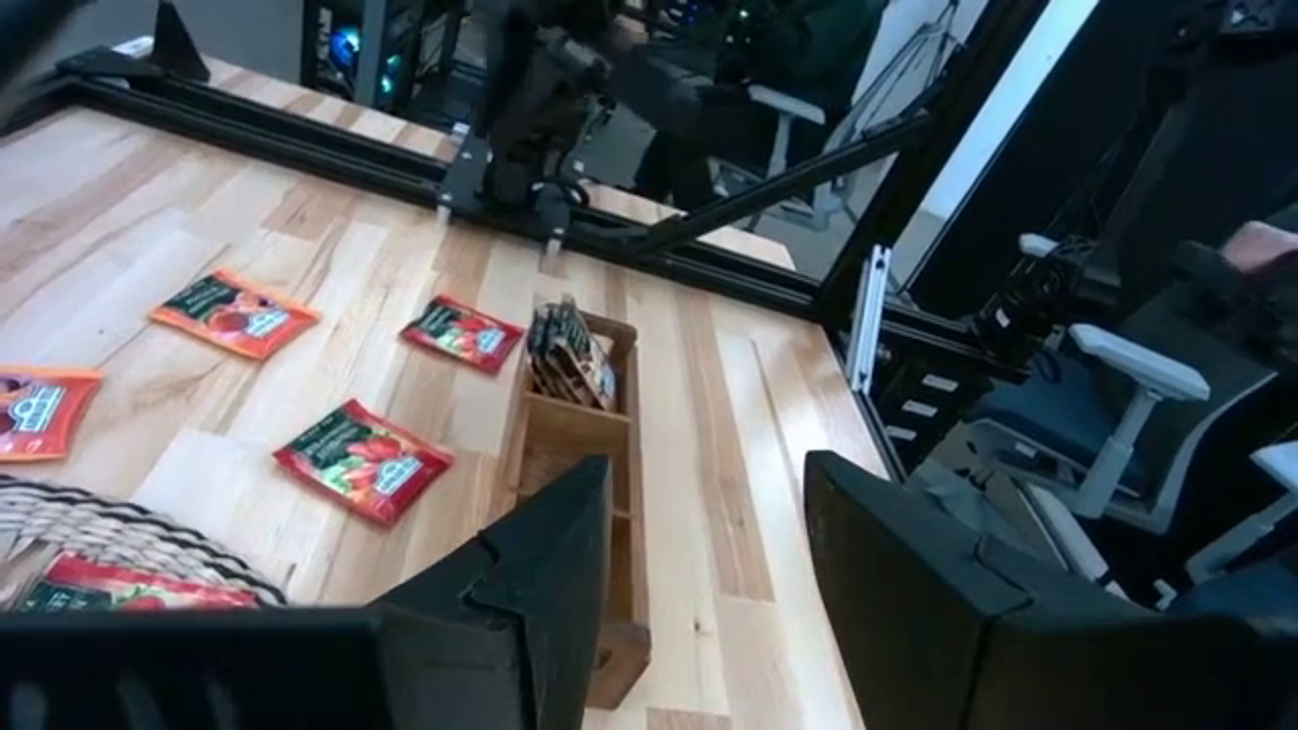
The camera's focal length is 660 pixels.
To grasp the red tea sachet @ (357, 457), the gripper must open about 7.5 cm.
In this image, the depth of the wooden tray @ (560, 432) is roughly 40.9 cm.
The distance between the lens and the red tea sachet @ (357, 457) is 37.4 cm.
